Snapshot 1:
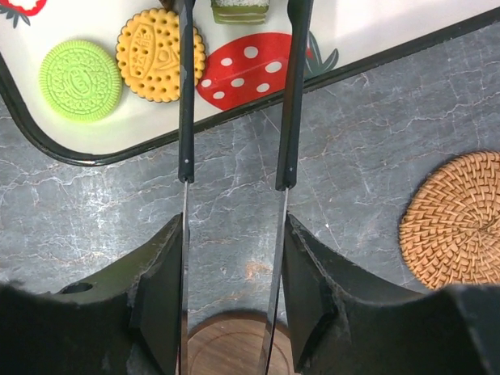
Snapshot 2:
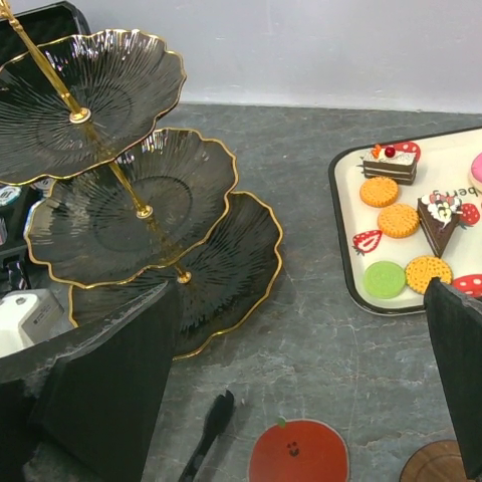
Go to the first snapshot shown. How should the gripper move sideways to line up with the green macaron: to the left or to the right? left
